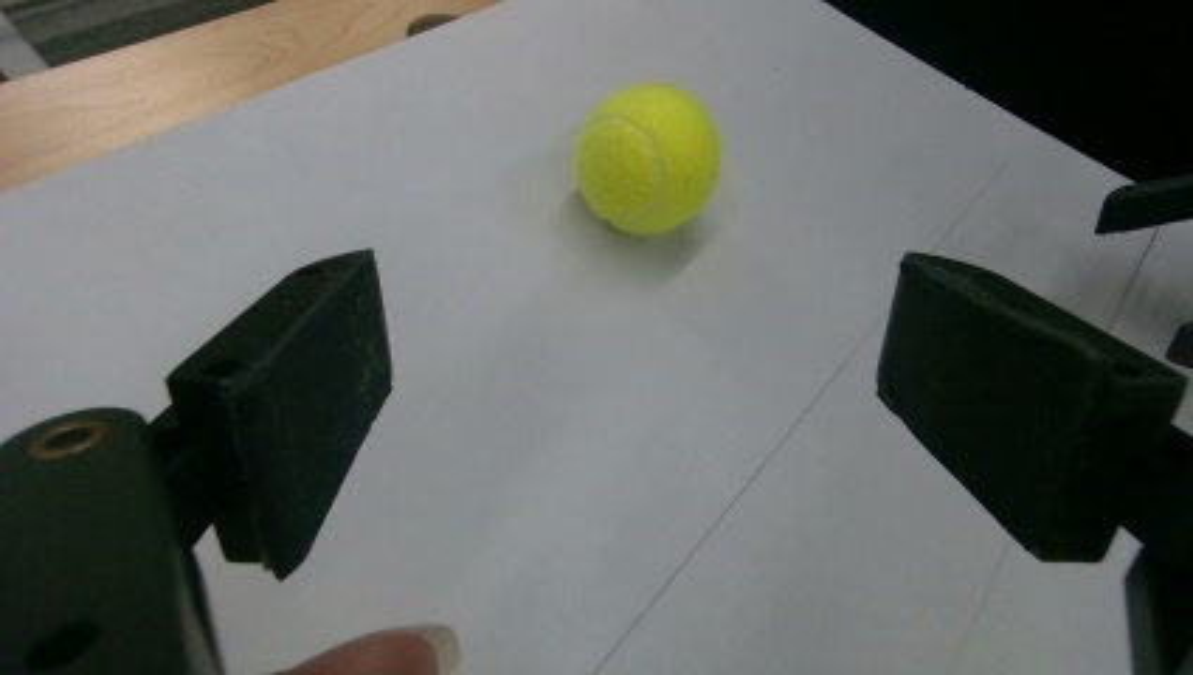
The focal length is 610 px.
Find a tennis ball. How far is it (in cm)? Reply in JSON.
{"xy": [648, 144], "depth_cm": 25.2}
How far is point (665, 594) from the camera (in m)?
0.21
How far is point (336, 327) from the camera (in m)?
0.08
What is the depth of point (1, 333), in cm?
22.0
